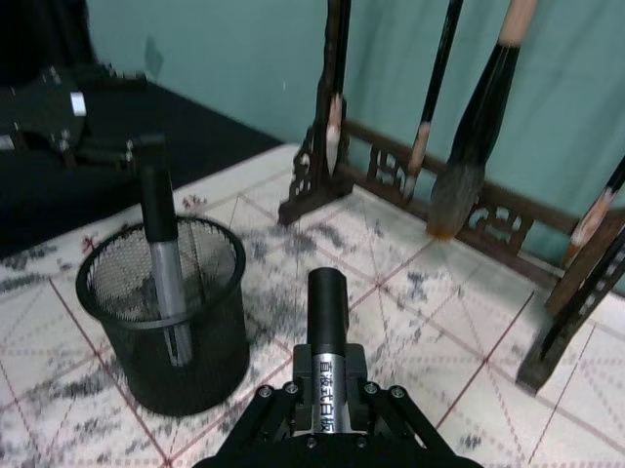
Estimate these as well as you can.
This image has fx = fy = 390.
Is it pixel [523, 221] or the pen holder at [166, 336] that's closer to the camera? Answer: pen holder at [166, 336]
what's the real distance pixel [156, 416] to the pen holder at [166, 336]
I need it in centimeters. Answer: 8.4
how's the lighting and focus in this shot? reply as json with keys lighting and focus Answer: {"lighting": "dim", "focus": "slightly soft"}
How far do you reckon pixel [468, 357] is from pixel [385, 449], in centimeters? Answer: 19.7
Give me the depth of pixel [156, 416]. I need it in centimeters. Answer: 23.8
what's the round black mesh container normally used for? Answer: it's normally used to hold pens, pencils and other small desk items.
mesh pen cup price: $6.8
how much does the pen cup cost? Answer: $6.8
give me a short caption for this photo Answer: robot gripper near a mesh cup and hanging brushes
